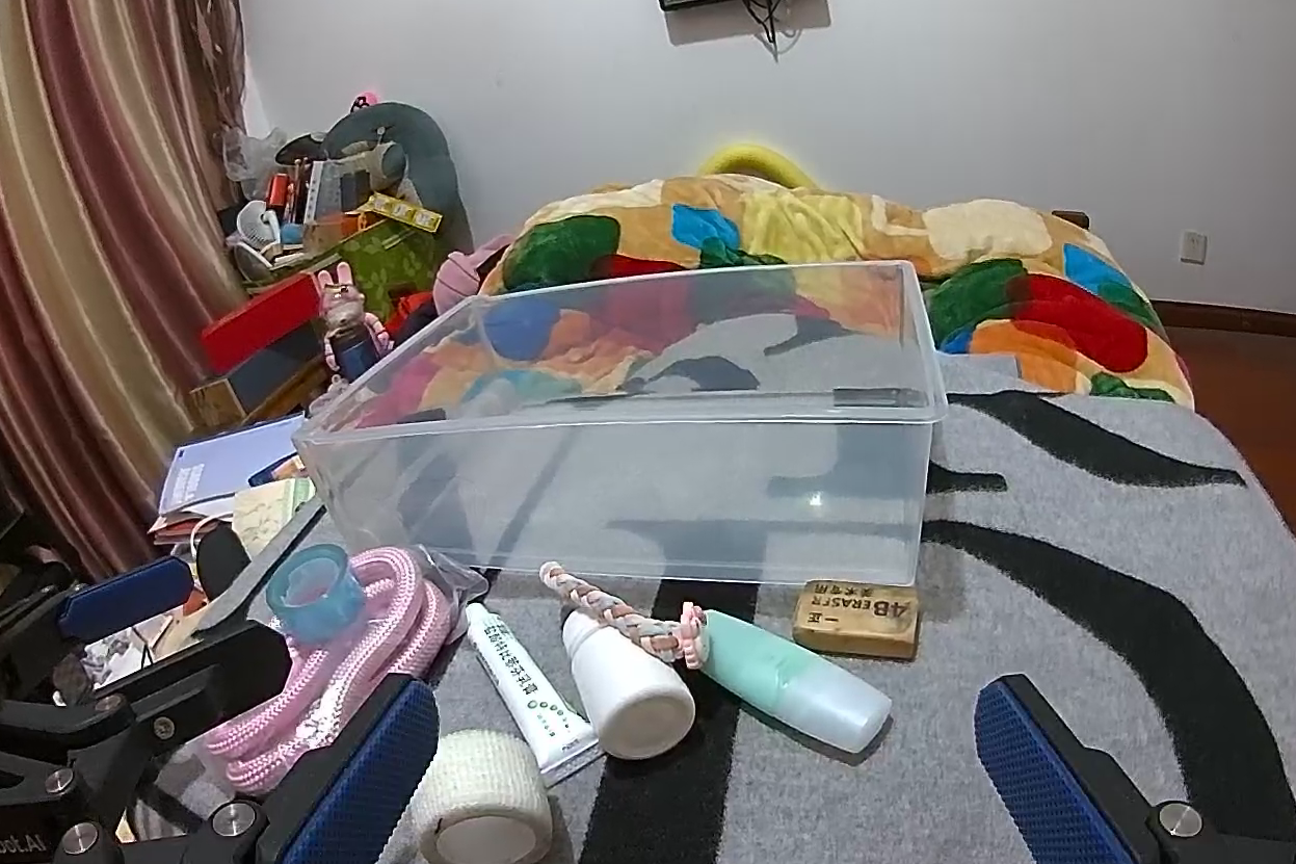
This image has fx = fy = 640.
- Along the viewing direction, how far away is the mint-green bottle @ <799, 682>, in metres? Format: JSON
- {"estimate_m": 0.178}
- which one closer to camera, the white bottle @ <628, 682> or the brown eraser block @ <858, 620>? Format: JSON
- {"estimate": "white bottle"}
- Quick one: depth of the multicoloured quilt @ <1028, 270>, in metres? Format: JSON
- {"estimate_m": 0.650}
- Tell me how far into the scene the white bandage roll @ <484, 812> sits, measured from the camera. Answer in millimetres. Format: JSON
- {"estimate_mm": 136}
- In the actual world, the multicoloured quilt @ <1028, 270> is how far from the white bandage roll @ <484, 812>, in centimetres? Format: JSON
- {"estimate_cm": 76.0}
